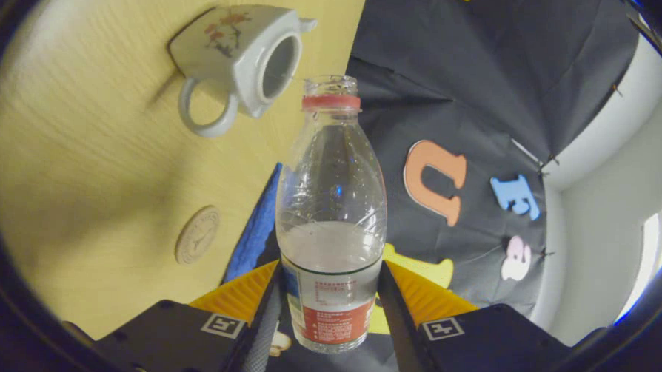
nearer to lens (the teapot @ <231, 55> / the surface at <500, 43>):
the teapot @ <231, 55>
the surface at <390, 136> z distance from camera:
728 mm
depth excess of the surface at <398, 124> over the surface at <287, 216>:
648 mm
